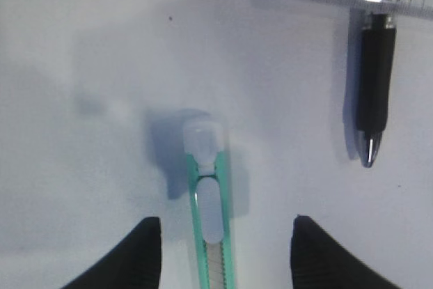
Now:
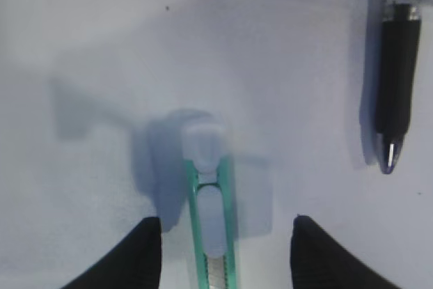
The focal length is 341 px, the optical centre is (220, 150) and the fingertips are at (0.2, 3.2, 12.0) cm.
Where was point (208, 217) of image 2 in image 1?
[207, 206]
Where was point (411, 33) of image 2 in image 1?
[388, 40]
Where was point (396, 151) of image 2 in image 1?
[375, 147]
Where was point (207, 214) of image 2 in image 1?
[206, 203]
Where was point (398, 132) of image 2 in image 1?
[377, 130]
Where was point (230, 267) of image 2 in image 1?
[226, 253]
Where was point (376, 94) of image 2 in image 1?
[357, 95]
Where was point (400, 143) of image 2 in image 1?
[379, 140]
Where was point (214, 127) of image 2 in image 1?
[211, 124]
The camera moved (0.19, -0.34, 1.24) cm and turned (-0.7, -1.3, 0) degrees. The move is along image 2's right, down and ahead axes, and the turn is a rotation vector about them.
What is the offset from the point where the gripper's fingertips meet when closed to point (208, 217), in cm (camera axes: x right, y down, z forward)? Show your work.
In image 1: (207, 206)
Lens distortion: small
Corrected for the turn = (207, 206) rotated by (0.7, 1.3, 0) degrees = (215, 202)
Shift in y = 202 - 217 = -15 px
Pixels from centre = 202 - 150 = 52 px
Depth = (focal length · move down - pixels from centre · move ahead) / shift = (341 · (-0.34) - 52 · 1.24) / (-15) = (-115.94 - 64.48) / (-15) = -180.42 / (-15) = 12.0 cm
Right of the camera = (x - centre x) · depth / focal length = (208 - 220) · 12.0 / 341 = -0.4 cm
Down from the camera = (y - centre y) · depth / focal length = (217 - 150) · 12.0 / 341 = 2.4 cm
From the fingertips = (right, down, depth) - fingertips = (-0.4, 2.4, 12.0) - (0.2, 3.2, 12.0) = (-0.6, -0.8, 0.0) cm
Between the fingers? yes
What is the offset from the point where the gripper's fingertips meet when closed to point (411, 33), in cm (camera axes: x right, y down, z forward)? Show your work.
In image 1: (388, 40)
Lens distortion: small
Corrected for the turn = (388, 40) rotated by (0.7, 1.3, 0) degrees = (398, 34)
Shift in x = 398 - 411 = -13 px
Pixels from centre = 398 - 220 = 178 px
Depth = (focal length · move right - pixels from centre · move ahead) / shift = (341 · 0.19 - 178 · 1.24) / (-13) = (64.79 - 220.72) / (-13) = -155.93 / (-13) = 12.0 cm
Right of the camera = (x - centre x) · depth / focal length = (411 - 220) · 12.0 / 341 = 6.7 cm
Down from the camera = (y - centre y) · depth / focal length = (33 - 150) · 12.0 / 341 = -4.1 cm
From the fingertips = (right, down, depth) - fingertips = (6.7, -4.1, 12.0) - (0.2, 3.2, 12.0) = (6.5, -7.3, 0.0) cm
Between the fingers? no
